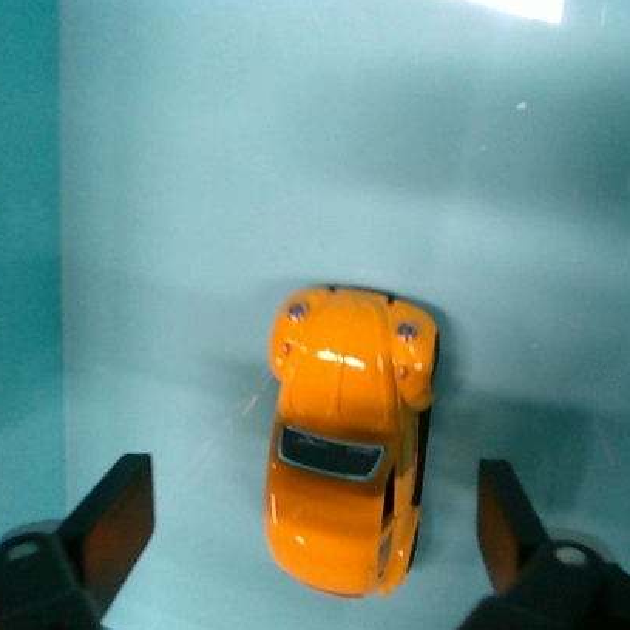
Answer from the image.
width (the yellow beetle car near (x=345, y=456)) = 4 centimeters
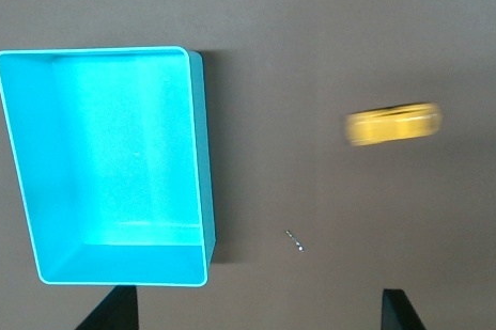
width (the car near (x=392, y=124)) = 4 centimeters
